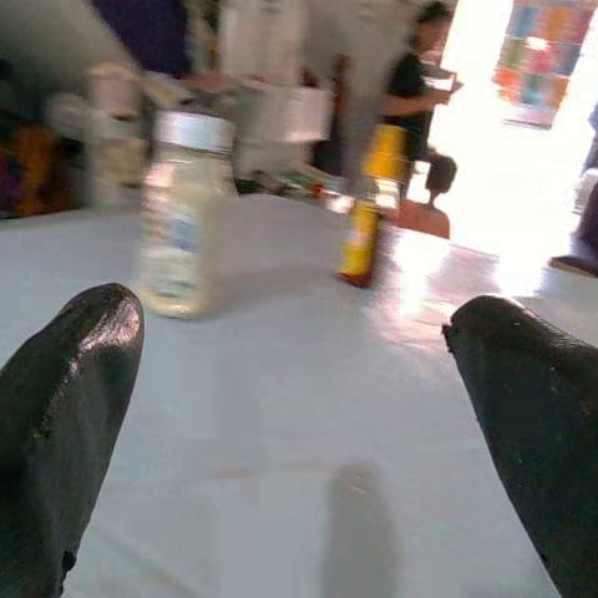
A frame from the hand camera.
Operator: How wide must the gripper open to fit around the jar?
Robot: 0.053 m
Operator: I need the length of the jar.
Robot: 0.140 m
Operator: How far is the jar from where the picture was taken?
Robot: 0.338 m
